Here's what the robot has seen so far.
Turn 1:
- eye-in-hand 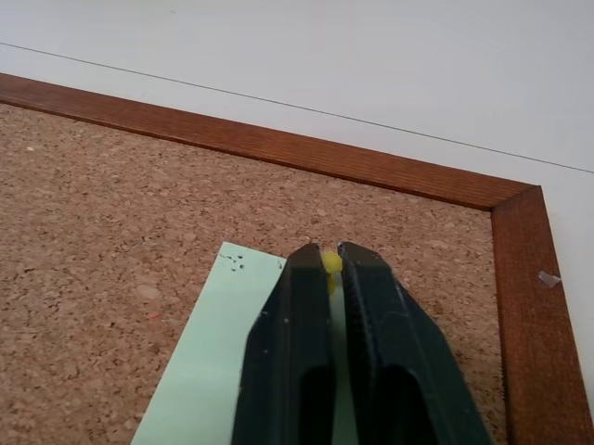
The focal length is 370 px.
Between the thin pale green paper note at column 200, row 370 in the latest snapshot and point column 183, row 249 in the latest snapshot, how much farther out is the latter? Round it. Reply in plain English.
The extra depth of point column 183, row 249 in the latest snapshot over the thin pale green paper note at column 200, row 370 in the latest snapshot is 2 centimeters.
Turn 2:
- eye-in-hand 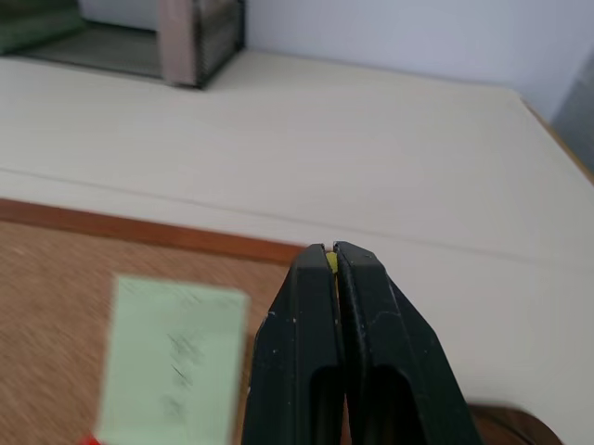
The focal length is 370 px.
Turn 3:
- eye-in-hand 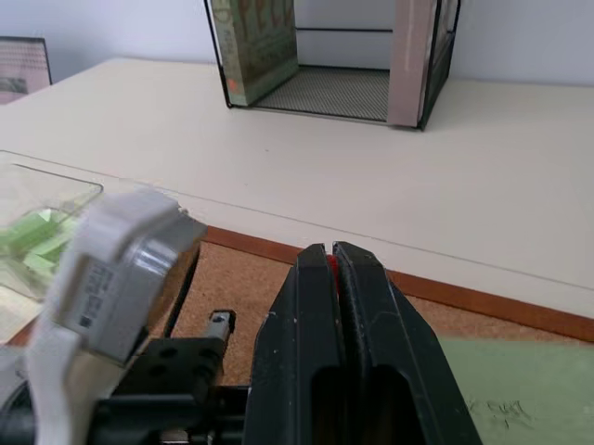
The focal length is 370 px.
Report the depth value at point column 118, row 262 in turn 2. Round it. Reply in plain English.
The estimated depth of point column 118, row 262 in turn 2 from the camera is 21 centimeters.
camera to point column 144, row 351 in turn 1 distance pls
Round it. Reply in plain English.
Judging by eye, point column 144, row 351 in turn 1 is 9 centimeters from the camera.
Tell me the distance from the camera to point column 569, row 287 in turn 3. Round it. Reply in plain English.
Point column 569, row 287 in turn 3 is at a depth of 26 centimeters.
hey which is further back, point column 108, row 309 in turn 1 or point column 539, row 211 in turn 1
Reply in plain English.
Depth comparison of point column 108, row 309 in turn 1 and point column 539, row 211 in turn 1: the farther is point column 539, row 211 in turn 1.
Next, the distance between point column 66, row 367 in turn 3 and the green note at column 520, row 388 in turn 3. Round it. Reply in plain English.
The 3D distance between point column 66, row 367 in turn 3 and the green note at column 520, row 388 in turn 3 comes to 22 centimeters.
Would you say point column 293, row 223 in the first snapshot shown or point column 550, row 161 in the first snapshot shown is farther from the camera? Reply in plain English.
In terms of distance to the camera, between point column 293, row 223 in the first snapshot shown and point column 550, row 161 in the first snapshot shown the larger belongs to point column 550, row 161 in the first snapshot shown.
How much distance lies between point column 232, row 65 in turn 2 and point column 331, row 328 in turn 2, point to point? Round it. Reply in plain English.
The distance separating point column 232, row 65 in turn 2 and point column 331, row 328 in turn 2 is roughly 52 centimeters.
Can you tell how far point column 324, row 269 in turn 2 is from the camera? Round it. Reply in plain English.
In camera coordinates, point column 324, row 269 in turn 2 has a depth of 8 centimeters.
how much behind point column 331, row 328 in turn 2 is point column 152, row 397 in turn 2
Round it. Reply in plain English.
The depth gap between point column 331, row 328 in turn 2 and the farther point column 152, row 397 in turn 2 is 9 centimeters.
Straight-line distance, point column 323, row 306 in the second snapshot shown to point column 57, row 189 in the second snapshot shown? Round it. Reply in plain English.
The distance from point column 323, row 306 in the second snapshot shown to point column 57, row 189 in the second snapshot shown is 28 centimeters.
